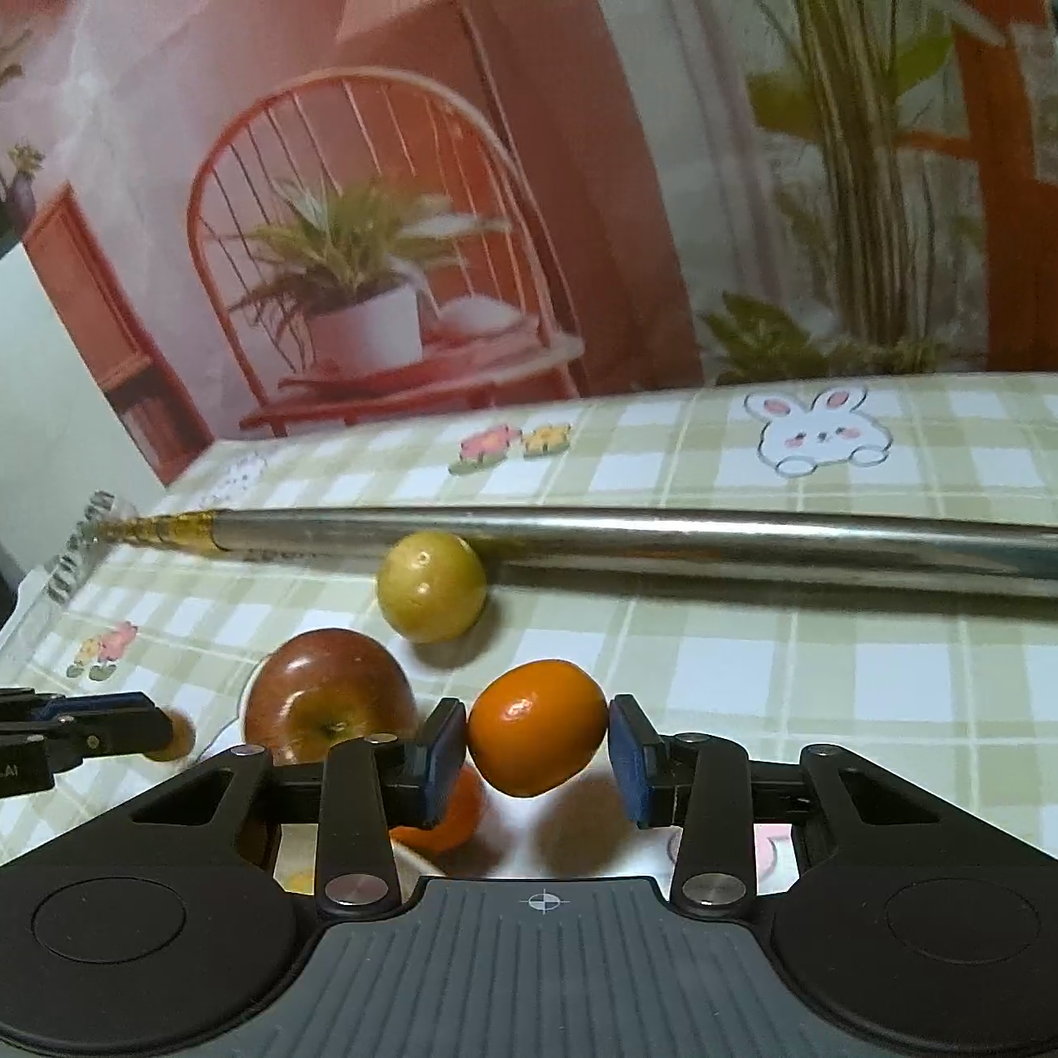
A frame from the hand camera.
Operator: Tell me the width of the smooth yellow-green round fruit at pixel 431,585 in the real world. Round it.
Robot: 5 cm
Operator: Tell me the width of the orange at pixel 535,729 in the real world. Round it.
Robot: 4 cm
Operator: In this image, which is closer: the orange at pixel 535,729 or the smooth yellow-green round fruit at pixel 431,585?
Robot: the orange
